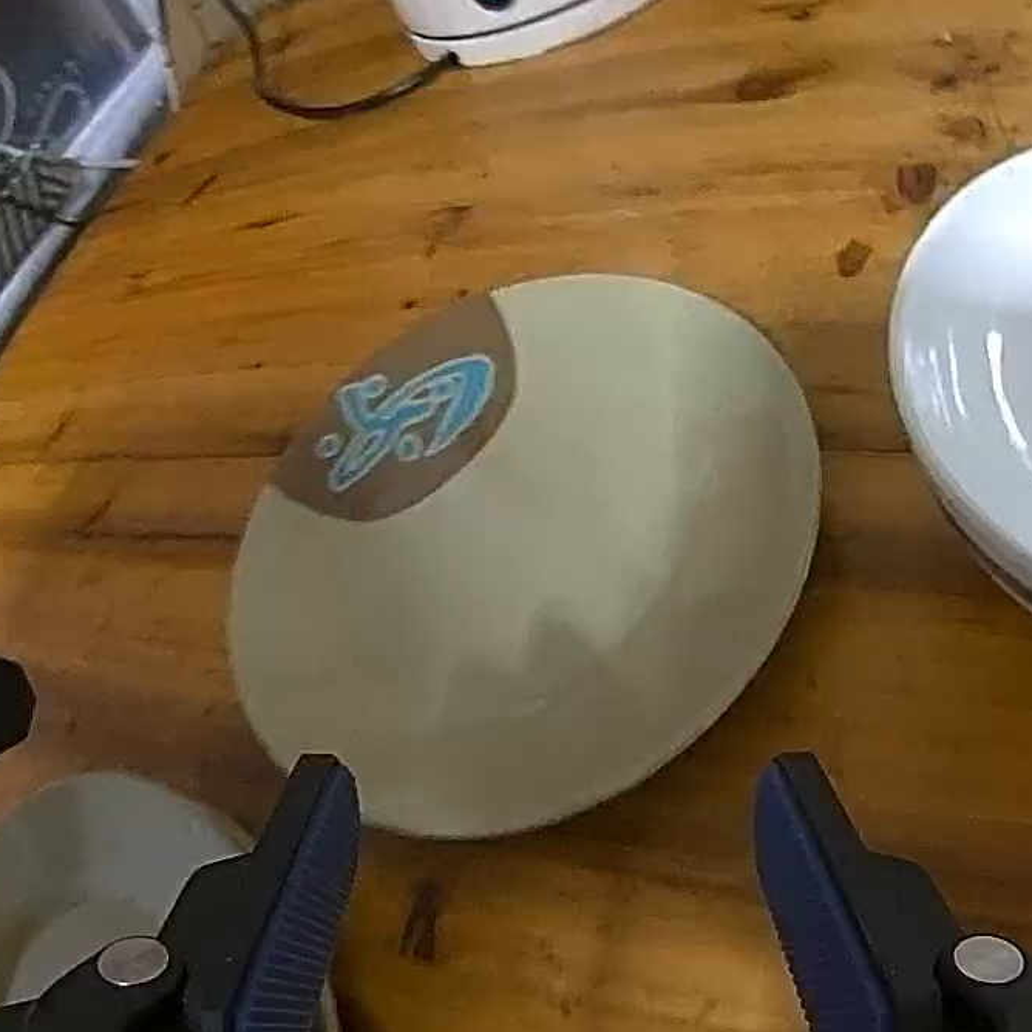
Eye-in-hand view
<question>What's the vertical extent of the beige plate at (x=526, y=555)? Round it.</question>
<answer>2cm</answer>
